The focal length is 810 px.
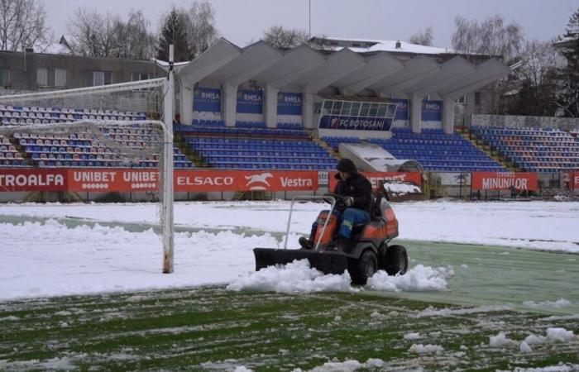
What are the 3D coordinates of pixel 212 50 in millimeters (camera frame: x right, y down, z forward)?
(-3945, -6940, 41281)

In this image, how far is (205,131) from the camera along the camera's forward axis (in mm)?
44438

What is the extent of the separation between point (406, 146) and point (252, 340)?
45099 millimetres

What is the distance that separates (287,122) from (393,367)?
1719 inches

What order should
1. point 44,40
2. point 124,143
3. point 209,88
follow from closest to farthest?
point 124,143
point 209,88
point 44,40

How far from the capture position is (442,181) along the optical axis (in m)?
46.0

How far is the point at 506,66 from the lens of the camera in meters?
52.7

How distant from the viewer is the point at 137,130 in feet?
42.9

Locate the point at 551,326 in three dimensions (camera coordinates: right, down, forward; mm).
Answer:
(2521, 1350, 7793)

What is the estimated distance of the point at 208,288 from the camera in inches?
408

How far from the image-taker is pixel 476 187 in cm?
4609

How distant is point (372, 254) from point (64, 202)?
24.5m

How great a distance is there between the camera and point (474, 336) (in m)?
7.29

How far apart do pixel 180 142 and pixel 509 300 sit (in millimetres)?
34684

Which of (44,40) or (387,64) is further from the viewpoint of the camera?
(44,40)

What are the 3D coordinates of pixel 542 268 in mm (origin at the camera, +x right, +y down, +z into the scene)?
(4130, 1345, 13227)

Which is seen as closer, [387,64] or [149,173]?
[149,173]

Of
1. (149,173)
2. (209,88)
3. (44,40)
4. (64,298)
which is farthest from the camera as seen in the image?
(44,40)

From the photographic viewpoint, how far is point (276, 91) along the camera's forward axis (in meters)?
48.2

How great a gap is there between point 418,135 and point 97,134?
42558 millimetres

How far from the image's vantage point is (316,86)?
49500 millimetres

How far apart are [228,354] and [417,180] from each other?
38.8 metres

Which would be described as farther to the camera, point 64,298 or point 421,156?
point 421,156
